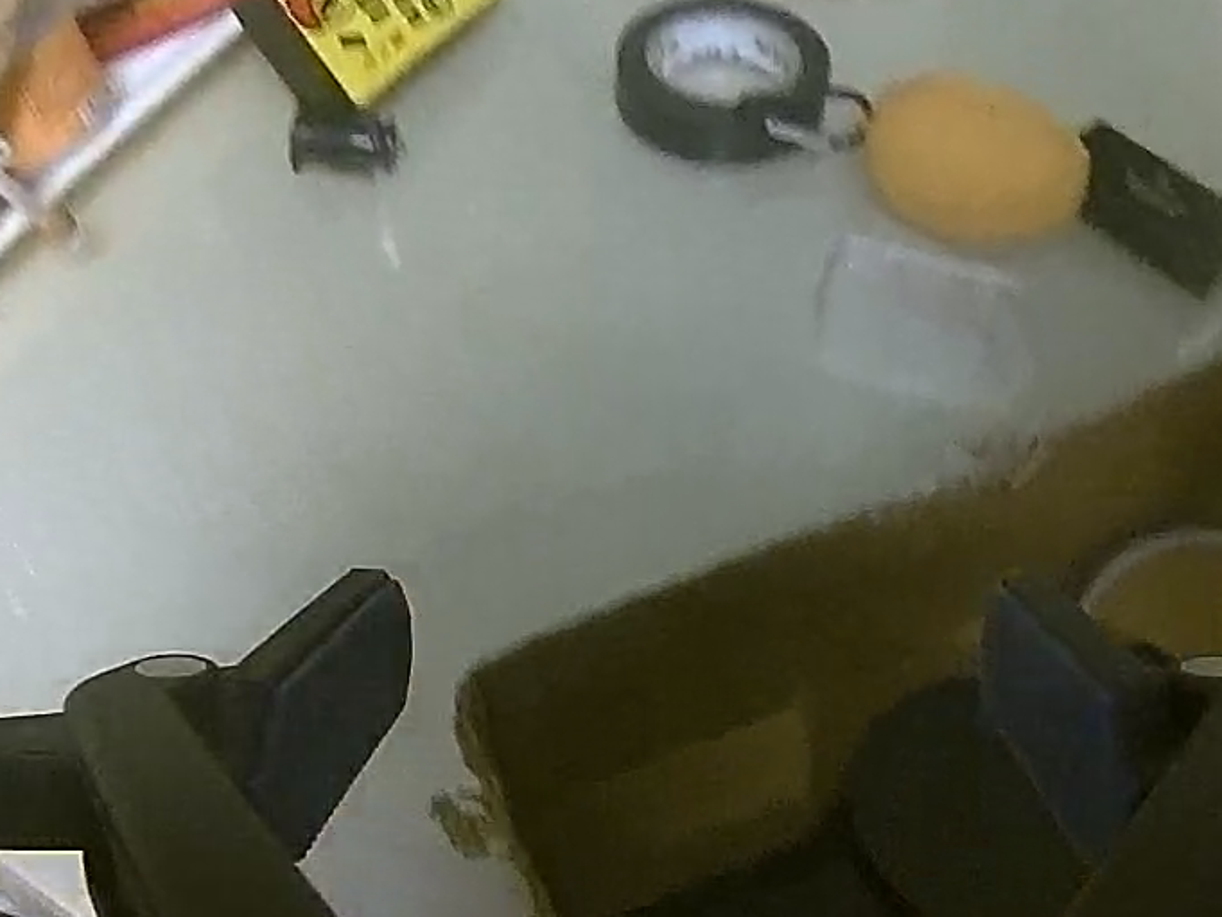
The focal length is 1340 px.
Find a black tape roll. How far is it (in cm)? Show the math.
Position in the image: (724, 81)
Opposite edges: (616, 79), (831, 79)
Apparent size = 831 - 616 = 215 px
Physical size ≈ 7.2 cm
Distance from the camera = focal length × physical size / apparent size = 1340 × 7.2 / 215 = 44.9 cm
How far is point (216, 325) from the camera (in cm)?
38.1
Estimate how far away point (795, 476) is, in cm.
35.5
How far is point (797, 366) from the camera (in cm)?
38.1
